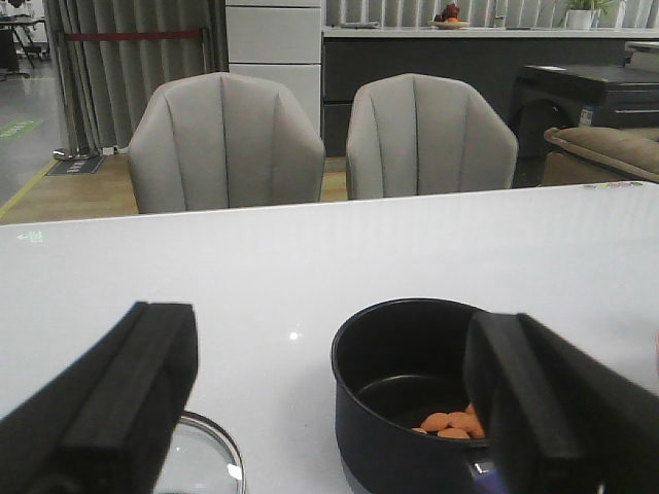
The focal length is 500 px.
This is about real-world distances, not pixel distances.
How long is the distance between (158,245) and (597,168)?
4.788ft

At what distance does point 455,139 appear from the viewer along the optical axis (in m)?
1.401

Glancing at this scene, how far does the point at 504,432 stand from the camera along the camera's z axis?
9.0 cm

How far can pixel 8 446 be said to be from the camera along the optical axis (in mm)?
68

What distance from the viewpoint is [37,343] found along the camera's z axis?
0.540 meters

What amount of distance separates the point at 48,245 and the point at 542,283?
69.8 centimetres

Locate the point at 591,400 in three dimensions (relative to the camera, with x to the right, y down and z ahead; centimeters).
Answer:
(4.0, 2.7, 7.7)

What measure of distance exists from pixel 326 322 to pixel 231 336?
109mm

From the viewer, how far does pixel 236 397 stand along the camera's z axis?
0.470 metres

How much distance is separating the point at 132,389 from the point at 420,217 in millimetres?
816

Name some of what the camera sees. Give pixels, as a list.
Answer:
- glass lid (201,459)

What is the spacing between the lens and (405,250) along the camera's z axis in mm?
759

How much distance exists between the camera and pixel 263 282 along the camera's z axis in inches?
26.14

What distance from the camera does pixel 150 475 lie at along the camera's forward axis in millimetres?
86

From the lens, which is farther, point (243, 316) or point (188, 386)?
point (243, 316)

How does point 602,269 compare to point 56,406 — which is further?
point 602,269

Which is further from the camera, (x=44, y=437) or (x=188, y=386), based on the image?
(x=188, y=386)

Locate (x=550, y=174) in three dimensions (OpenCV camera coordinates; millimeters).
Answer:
(807, -182, 1864)
